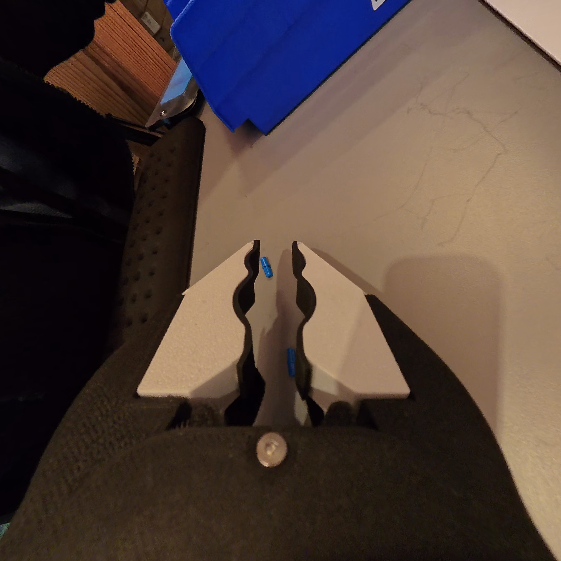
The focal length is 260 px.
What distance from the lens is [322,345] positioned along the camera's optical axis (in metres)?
0.08

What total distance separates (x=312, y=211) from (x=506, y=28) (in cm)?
14.7

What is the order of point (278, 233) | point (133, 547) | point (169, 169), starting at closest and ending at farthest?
1. point (133, 547)
2. point (278, 233)
3. point (169, 169)

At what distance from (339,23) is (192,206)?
0.19 metres

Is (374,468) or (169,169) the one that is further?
(169,169)

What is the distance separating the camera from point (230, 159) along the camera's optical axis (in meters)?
0.26

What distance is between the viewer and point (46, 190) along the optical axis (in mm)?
239

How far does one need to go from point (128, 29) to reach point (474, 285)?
2.409 ft

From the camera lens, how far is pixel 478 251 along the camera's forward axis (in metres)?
0.12

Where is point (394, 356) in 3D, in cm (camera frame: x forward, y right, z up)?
(7.4, 3.1, -2.1)

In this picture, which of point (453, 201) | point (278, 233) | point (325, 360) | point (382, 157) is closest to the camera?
point (325, 360)

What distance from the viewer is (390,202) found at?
15.4 centimetres

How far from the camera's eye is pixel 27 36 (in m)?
0.26

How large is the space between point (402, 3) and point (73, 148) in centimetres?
32.3

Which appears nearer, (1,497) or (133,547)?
(133,547)

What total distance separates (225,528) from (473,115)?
0.20m

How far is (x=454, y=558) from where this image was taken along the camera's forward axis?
4.1 cm

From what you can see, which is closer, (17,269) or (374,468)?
(374,468)

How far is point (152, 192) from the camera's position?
0.28 m

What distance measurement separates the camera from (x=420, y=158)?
0.15 metres

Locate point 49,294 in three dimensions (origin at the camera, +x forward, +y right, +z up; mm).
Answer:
(217, -195, -11)

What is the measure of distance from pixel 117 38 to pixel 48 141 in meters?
0.40

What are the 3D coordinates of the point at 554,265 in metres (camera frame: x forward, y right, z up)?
(0.109, 0.111, 0.006)
